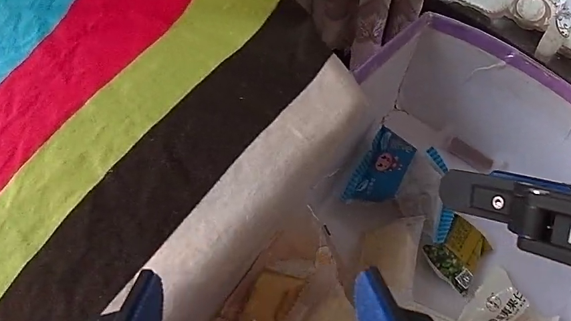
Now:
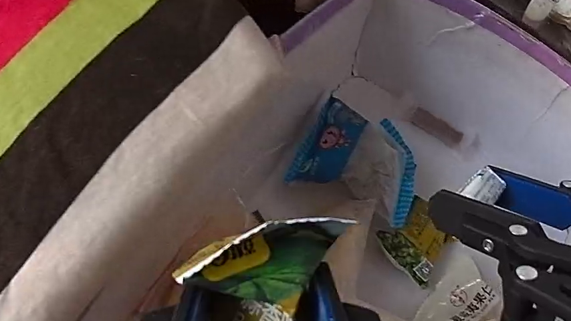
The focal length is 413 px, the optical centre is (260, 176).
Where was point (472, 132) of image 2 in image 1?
[500, 159]
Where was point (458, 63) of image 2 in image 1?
[490, 98]
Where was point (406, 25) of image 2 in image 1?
[446, 64]
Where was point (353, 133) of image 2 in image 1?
[404, 159]
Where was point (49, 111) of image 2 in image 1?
[163, 125]
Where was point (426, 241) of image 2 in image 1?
[466, 253]
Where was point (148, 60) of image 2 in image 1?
[253, 87]
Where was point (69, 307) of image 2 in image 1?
[193, 298]
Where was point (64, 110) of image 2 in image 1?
[179, 125]
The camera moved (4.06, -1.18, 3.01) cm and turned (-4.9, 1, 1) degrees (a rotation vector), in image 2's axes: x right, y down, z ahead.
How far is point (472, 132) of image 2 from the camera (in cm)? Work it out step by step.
Same point in image 1: (500, 159)
Lens distortion: too large to triangulate
Depth by eye ≈ 29.9 cm
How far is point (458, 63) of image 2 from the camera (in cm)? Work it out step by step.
Same point in image 1: (490, 98)
Lens distortion: too large to triangulate
Depth by eye ≈ 26.4 cm
